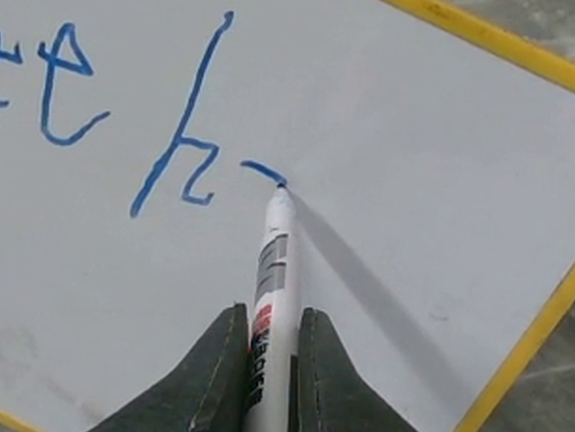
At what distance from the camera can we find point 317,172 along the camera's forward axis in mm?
203

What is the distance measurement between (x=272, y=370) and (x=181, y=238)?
0.103 metres

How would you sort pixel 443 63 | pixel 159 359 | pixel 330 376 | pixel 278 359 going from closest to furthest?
pixel 330 376 → pixel 278 359 → pixel 443 63 → pixel 159 359

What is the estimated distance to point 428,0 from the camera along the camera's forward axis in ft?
0.583

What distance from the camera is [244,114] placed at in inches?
7.97

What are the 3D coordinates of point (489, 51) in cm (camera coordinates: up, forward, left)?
(3.9, 17.8, -4.9)

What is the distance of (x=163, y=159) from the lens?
0.705 feet

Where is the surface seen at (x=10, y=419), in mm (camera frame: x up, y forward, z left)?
(-77, 280, 105)

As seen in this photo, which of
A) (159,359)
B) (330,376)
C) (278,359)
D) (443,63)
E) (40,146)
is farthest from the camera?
(159,359)

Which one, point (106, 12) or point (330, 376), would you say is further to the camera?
point (106, 12)

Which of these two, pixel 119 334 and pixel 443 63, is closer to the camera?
pixel 443 63

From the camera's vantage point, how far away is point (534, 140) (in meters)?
0.183

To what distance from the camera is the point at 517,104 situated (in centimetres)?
18.1

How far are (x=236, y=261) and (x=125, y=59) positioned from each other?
66 millimetres

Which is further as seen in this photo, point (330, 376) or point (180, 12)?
point (180, 12)

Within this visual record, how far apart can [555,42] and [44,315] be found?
10.52 inches

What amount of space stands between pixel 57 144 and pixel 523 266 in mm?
139

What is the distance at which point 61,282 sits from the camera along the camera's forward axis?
24.5 centimetres

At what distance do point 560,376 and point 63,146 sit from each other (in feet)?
0.779

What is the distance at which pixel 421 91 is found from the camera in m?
0.187

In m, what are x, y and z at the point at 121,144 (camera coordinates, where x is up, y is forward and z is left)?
(0.021, 0.217, 0.048)

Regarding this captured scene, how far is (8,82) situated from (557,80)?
0.500ft

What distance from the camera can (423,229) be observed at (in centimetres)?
20.1
